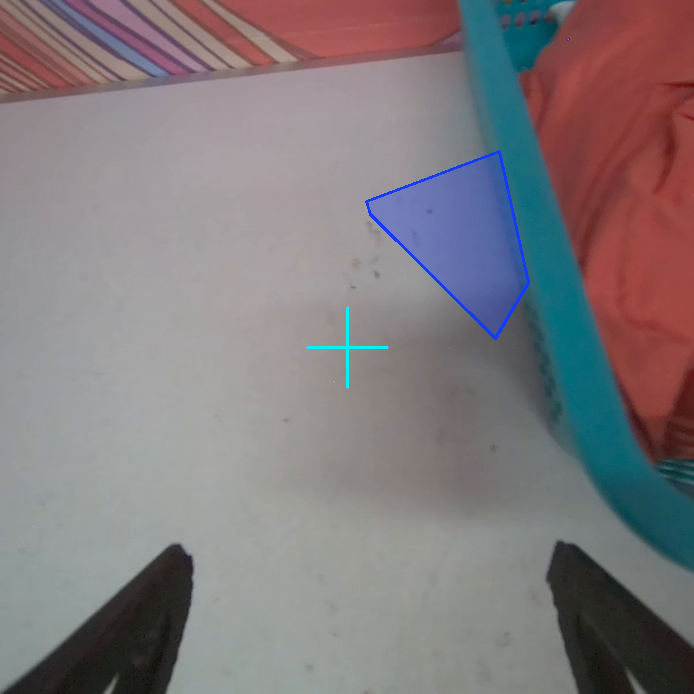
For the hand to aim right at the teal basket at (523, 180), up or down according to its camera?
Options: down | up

up

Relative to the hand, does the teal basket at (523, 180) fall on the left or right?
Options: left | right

right

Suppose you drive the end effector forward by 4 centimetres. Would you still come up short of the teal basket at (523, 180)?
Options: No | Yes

Yes

